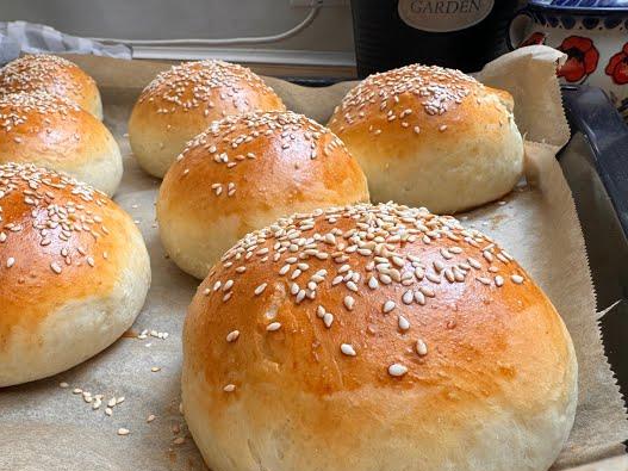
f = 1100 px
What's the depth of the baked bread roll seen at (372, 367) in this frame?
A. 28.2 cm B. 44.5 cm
A
